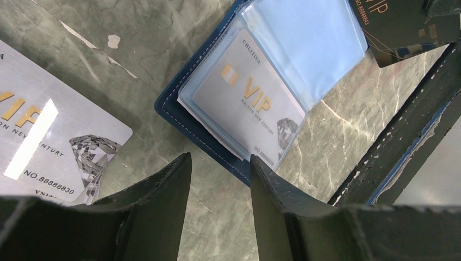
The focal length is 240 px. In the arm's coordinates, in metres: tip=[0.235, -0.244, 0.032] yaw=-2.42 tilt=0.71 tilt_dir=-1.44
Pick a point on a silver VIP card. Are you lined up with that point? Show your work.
Silver VIP card: at (244, 96)
Spot straight below the gripper: (218, 158)
Gap right in the image ≈ 0.019 m
Gap up in the image ≈ 0.038 m
Image right, in the arm's axes = (cos(yaw), sin(yaw)) = (cos(-2.42), sin(-2.42)) = (-0.751, -0.661)
Image up, in the arm's axes = (-sin(yaw), cos(yaw)) = (0.661, -0.751)
Move = gap right × image right + gap up × image up = 0.019 × (-0.751, -0.661) + 0.038 × (0.661, -0.751) = (0.011, -0.041) m
New position = tip + move = (0.235, -0.244) + (0.011, -0.041) = (0.246, -0.285) m
Distance to move = √(0.011² + (-0.041)²) = 0.042 m
Lined up (within 0.02 m)? 0.042 ≥ 0.02, so no
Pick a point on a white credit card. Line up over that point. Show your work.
White credit card: at (63, 137)
Spot straight below the gripper: (218, 158)
Gap right in the image ≈ -0.081 m
Gap up in the image ≈ 0.022 m
Image right, in the arm's axes = (cos(yaw), sin(yaw)) = (cos(-2.42), sin(-2.42)) = (-0.751, -0.661)
Image up, in the arm's axes = (-sin(yaw), cos(yaw)) = (0.661, -0.751)
Move = gap right × image right + gap up × image up = -0.081 × (-0.751, -0.661) + 0.022 × (0.661, -0.751) = (0.075, 0.037) m
New position = tip + move = (0.235, -0.244) + (0.075, 0.037) = (0.310, -0.207) m
Distance to move = √(0.075² + 0.037²) = 0.084 m
Lined up to begin with (within 0.02 m)? 0.084 ≥ 0.02, so no
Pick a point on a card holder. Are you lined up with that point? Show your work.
Card holder: at (309, 86)
Spot straight below the gripper: (218, 158)
Gap right in the image ≈ 0.080 m
Gap up in the image ≈ 0.041 m
Image right, in the arm's axes = (cos(yaw), sin(yaw)) = (cos(-2.42), sin(-2.42)) = (-0.751, -0.661)
Image up, in the arm's axes = (-sin(yaw), cos(yaw)) = (0.661, -0.751)
Move = gap right × image right + gap up × image up = 0.080 × (-0.751, -0.661) + 0.041 × (0.661, -0.751) = (-0.033, -0.084) m
New position = tip + move = (0.235, -0.244) + (-0.033, -0.084) = (0.202, -0.328) m
Distance to move = √((-0.033)² + (-0.084)²) = 0.090 m
Lined up (within 0.02 m)? 0.090 ≥ 0.02, so no
